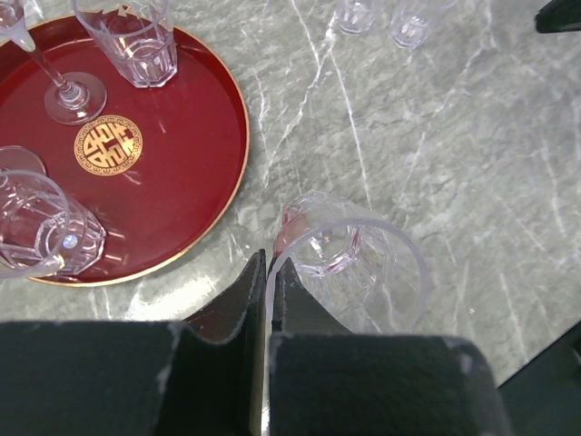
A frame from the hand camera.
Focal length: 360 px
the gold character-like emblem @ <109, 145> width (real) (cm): 7.1
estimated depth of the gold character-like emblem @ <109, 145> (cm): 37.8
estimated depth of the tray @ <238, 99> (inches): 15.1
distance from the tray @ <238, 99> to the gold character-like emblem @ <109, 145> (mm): 147
